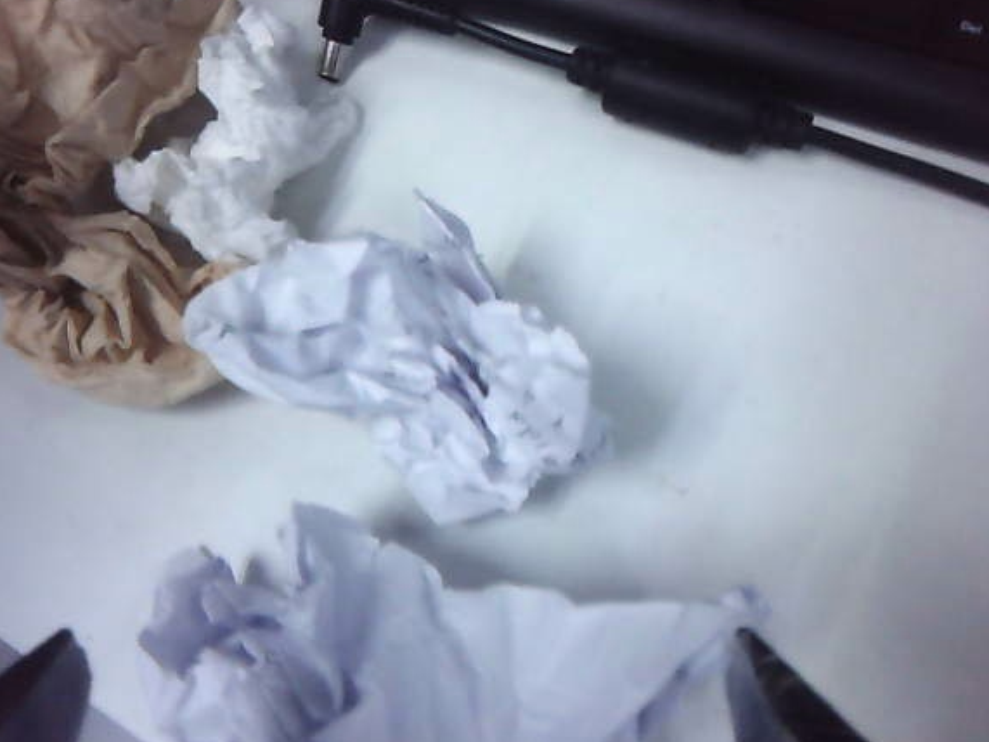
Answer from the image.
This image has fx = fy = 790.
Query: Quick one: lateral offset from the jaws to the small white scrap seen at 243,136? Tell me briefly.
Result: For the small white scrap seen at 243,136: 0.050 meters to the left.
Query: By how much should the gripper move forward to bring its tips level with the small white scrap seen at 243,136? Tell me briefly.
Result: Roughly 0.124 meters ahead of the tips.
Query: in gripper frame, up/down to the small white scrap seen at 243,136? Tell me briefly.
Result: Should be 0.023 meters up.
